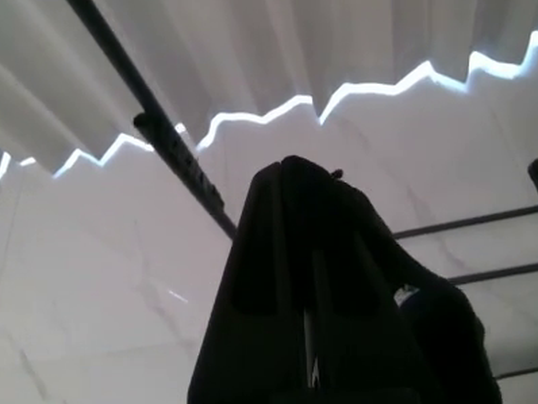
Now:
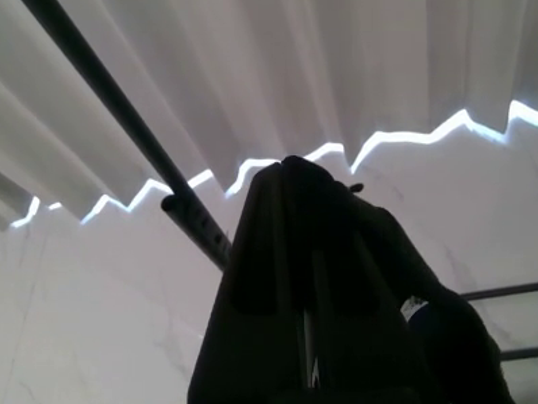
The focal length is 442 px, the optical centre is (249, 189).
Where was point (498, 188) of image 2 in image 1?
[456, 131]
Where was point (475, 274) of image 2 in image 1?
[433, 209]
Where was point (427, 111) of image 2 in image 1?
[392, 62]
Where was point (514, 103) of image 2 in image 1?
[474, 54]
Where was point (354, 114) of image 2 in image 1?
[322, 65]
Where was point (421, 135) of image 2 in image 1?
[387, 87]
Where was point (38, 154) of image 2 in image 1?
[7, 106]
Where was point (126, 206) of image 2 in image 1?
[98, 159]
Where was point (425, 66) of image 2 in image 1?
[388, 13]
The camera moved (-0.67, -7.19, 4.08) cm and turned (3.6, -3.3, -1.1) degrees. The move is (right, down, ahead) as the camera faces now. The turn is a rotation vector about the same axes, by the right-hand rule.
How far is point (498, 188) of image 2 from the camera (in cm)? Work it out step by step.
Same point in image 1: (456, 131)
Lens distortion: small
Corrected for the turn = (456, 131) rotated by (-3.6, 3.3, 1.1) degrees = (487, 162)
Parallax in y = 162 - 188 = -26 px
Pixels from centre = 162 - 189 = -27 px
Depth = (focal length · move down - pixels from centre · move ahead) / parallax = (442 · (-7.19) - (-27) · 4.08) / (-26) = (-3177.98 - (-110.16)) / (-26) = -3067.82 / (-26) = 118.0 cm
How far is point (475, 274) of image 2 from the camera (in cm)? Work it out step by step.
Same point in image 1: (433, 209)
Lens distortion: small
Corrected for the turn = (433, 209) rotated by (-3.6, 3.3, 1.1) degrees = (464, 242)
Parallax in y = 242 - 274 = -32 px
Pixels from centre = 242 - 189 = 53 px
Depth = (focal length · move down - pixels from centre · move ahead) / parallax = (442 · (-7.19) - 53 · 4.08) / (-32) = (-3177.98 - 216.24) / (-32) = -3394.22 / (-32) = 106.1 cm
